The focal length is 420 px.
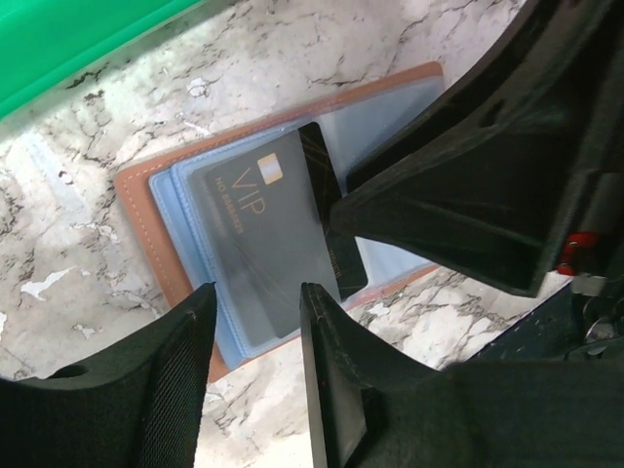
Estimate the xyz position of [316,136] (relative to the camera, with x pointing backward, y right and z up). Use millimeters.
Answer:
(-180, 1, 41)

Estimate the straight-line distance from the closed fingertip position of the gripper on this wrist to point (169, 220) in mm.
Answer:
45

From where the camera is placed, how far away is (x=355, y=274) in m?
0.208

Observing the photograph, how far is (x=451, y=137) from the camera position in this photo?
13.5 centimetres

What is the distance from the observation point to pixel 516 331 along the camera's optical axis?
29.1 cm

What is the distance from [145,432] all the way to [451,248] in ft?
0.410

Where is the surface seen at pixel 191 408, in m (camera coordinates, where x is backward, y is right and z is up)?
(-0.101, -0.030, -0.043)

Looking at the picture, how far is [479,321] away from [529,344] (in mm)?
58

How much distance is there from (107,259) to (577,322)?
0.313m

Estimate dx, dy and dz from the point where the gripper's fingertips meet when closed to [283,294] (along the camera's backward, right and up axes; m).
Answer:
(-0.043, 0.006, -0.007)

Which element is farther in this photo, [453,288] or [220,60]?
[453,288]

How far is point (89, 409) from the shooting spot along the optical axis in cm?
4.6

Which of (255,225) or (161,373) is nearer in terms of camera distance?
(161,373)

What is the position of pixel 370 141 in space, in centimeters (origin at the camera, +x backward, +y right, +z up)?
(-19.7, 2.6, 4.2)

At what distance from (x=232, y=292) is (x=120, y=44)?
0.102 meters

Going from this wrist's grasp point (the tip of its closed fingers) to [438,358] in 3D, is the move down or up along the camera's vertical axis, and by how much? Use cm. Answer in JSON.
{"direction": "down", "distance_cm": 5.6}

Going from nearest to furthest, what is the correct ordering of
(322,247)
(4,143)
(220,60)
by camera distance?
(4,143)
(220,60)
(322,247)

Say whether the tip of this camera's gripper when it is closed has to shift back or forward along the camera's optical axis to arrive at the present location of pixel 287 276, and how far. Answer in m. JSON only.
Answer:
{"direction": "forward", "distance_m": 0.042}

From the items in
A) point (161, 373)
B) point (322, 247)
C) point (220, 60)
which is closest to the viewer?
point (161, 373)

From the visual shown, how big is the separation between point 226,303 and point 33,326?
0.077 metres

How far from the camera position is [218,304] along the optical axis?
178 mm

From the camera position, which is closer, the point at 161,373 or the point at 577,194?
the point at 161,373

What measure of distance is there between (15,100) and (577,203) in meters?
0.162

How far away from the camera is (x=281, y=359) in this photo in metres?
0.213

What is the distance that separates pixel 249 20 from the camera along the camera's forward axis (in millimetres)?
167

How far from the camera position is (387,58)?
198 millimetres

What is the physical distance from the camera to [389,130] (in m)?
0.202
